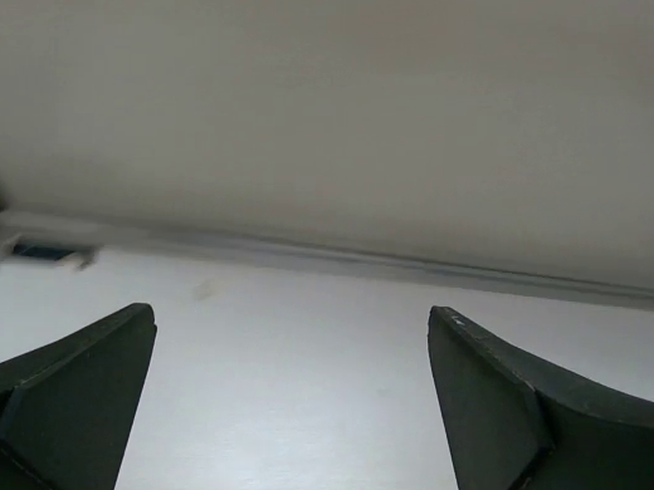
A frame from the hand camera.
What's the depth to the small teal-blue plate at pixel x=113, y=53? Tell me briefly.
I can't answer that: there isn't a small teal-blue plate in the photo.

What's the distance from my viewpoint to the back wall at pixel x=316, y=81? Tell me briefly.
The distance between the lens and the back wall at pixel x=316, y=81 is 51.8 centimetres.

